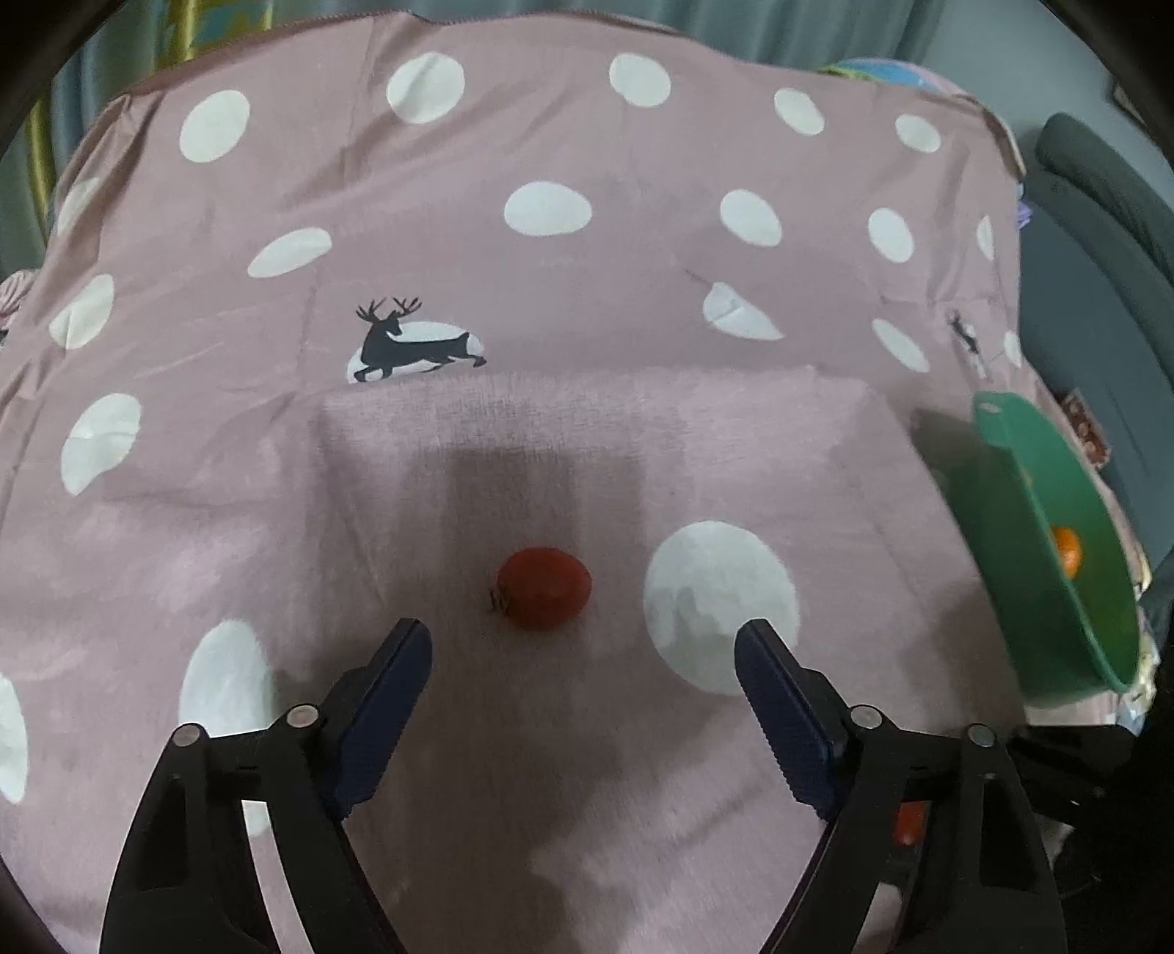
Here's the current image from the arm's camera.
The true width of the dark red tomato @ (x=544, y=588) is 3 cm.
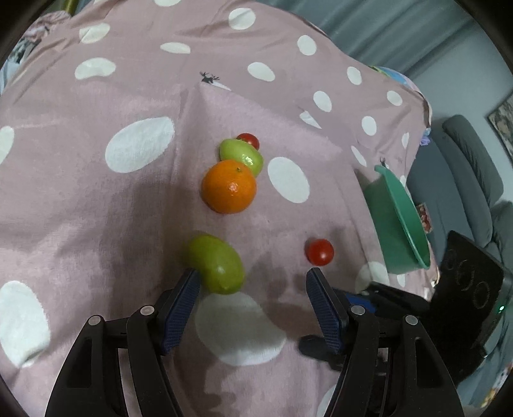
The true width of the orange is 4 cm.
